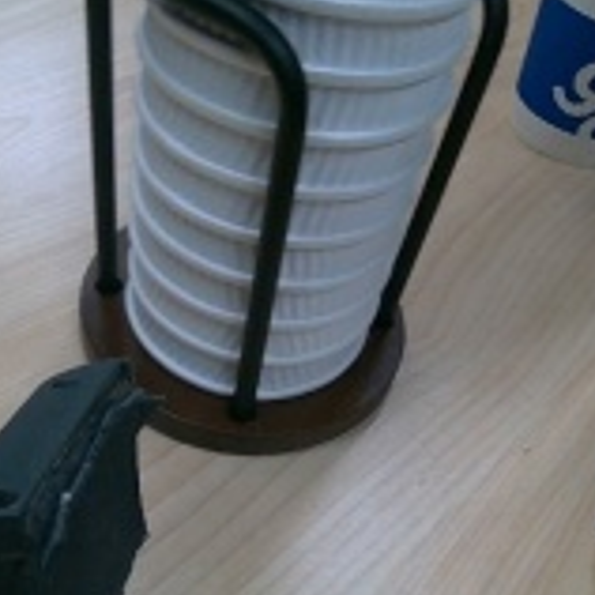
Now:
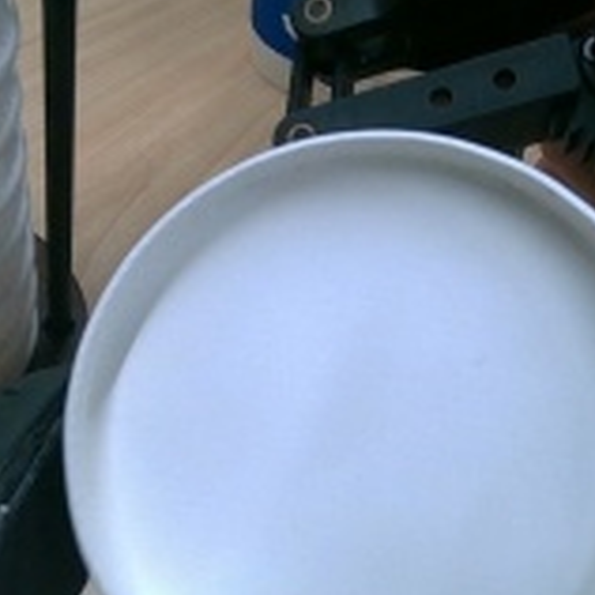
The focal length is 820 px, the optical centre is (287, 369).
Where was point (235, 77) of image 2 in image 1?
[496, 137]
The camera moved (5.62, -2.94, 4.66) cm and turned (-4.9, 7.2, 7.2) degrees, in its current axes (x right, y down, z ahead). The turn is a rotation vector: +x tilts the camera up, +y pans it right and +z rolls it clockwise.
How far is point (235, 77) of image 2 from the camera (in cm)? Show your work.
Same point in image 1: (496, 137)
Lens distortion: small
Corrected for the turn = (496, 137) rotated by (4.9, -7.2, -7.2) degrees = (359, 47)
Shift in x = 359 − 235 = 124 px
Pixels from centre = 359 − 287 = 72 px
Depth = (focal length × move right − pixels from centre × move ahead) ÷ shift = (820 × 5.62 − 72 × 4.66) ÷ 124 = (4608.4 − 335.52) ÷ 124 = 4272.88 ÷ 124 = 34.5 cm
